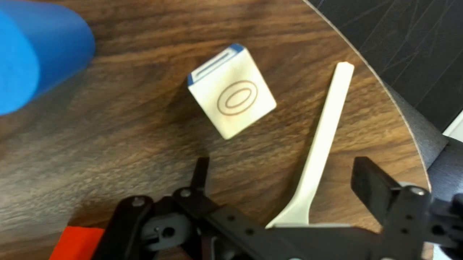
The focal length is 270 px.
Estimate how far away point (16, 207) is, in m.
0.15
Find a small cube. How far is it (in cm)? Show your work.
Pixel: (227, 86)
Edges: (203, 110), (260, 72)
Apparent size = sqrt((260 - 203)^2 + (110 - 72)^2) = 69 px
Actual size: about 3.0 cm
Depth = focal length * actual size / apparent size = 270 * 3.0 / 69 = 11.7 cm
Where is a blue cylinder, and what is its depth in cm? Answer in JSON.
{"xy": [47, 40], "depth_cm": 7.8}
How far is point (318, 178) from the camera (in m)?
0.18
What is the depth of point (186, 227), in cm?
11.6
